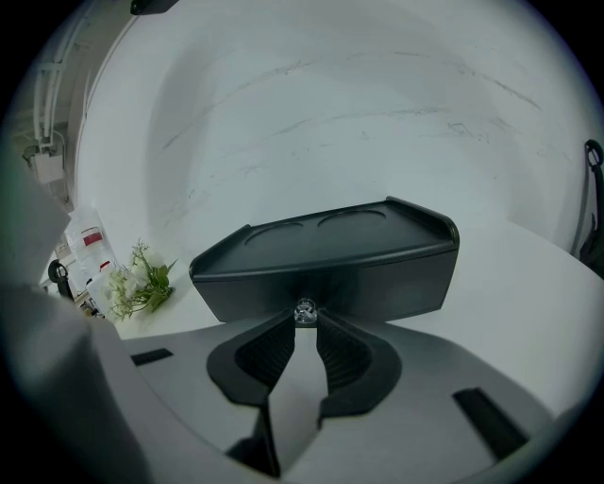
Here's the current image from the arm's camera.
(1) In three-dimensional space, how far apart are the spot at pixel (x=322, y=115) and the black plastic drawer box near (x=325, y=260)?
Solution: 19.6 centimeters
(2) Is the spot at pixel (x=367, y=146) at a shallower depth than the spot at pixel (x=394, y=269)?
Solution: no
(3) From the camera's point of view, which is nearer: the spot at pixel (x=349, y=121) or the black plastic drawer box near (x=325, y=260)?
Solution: the black plastic drawer box near (x=325, y=260)
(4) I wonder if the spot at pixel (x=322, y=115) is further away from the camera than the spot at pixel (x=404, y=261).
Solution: yes
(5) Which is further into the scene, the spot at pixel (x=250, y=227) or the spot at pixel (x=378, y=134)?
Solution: the spot at pixel (x=250, y=227)
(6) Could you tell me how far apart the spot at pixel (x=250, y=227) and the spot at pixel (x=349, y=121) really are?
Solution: 22.7 centimeters
